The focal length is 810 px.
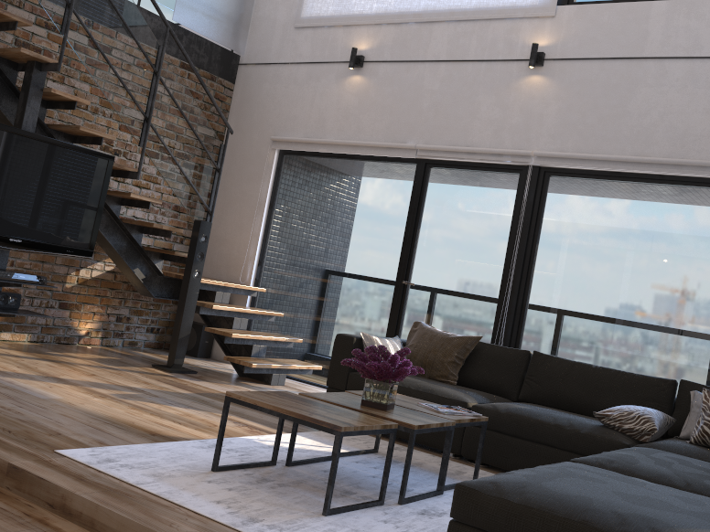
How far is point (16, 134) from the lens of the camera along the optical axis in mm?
5262

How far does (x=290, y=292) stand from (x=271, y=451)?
3.28m

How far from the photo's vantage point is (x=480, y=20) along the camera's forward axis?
6496 millimetres

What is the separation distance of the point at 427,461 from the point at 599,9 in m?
3.58

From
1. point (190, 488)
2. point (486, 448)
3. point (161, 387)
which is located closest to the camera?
point (190, 488)

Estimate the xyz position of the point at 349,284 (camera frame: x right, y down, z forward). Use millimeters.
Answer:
(-42, 161, 6998)

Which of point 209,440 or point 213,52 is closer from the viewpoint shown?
point 209,440

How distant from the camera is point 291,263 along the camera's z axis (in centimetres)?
740

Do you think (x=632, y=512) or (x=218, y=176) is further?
(x=218, y=176)

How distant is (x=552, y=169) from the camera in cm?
604

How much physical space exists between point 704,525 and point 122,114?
4.77m

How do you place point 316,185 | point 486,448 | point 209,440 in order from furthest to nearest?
point 316,185
point 486,448
point 209,440

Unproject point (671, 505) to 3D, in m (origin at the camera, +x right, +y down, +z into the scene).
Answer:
(1.03, 0.78, 2.62)

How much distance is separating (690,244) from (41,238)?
4380mm

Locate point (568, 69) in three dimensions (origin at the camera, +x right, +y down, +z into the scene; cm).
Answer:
(161, -148, 600)

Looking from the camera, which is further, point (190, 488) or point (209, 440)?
point (209, 440)

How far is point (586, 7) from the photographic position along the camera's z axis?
5984 mm

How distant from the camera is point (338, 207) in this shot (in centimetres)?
717

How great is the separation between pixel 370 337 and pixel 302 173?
254 cm

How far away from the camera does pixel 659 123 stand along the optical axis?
5.56 meters

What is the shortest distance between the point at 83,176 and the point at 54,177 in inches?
8.8

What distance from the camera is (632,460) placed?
3475 mm

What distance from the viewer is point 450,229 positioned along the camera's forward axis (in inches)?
256
